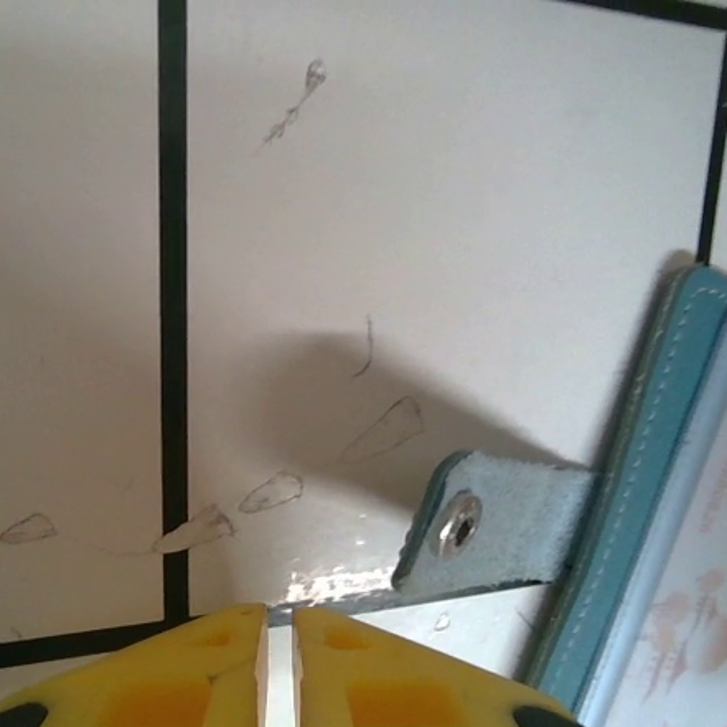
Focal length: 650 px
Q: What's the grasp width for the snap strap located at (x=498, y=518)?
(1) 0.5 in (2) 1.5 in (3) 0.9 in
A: 3
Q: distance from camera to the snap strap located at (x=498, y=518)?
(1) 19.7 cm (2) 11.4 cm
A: 2
